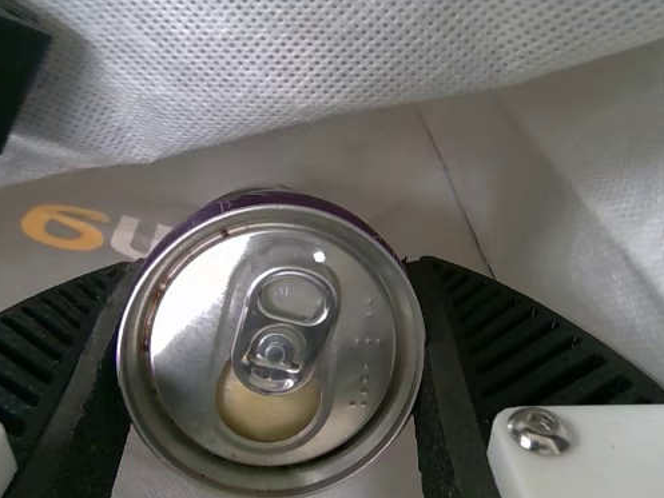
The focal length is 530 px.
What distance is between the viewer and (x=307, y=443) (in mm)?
94

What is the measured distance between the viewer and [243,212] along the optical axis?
9.0 centimetres

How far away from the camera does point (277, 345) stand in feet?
0.298

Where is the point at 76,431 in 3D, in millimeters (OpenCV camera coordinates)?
(-37, 26, 74)

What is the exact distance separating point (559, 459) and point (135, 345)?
0.068m

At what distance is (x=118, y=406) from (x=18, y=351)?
0.020m

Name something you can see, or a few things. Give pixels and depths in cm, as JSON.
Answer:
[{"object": "can", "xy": [275, 350], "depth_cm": 9.1}]

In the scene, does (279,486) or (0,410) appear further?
(279,486)

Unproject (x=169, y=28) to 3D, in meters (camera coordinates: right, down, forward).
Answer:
(-0.026, -0.035, 0.082)

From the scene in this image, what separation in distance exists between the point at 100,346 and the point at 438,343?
5.8 cm

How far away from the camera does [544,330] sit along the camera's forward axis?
91mm

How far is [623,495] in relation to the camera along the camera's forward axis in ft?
0.188

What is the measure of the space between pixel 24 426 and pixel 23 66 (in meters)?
0.054

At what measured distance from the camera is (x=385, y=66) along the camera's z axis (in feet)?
0.275

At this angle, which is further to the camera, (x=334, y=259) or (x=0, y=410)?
(x=334, y=259)

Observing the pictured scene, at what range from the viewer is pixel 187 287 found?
0.091 meters

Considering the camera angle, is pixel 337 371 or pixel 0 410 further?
pixel 337 371

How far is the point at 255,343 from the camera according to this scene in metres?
0.091
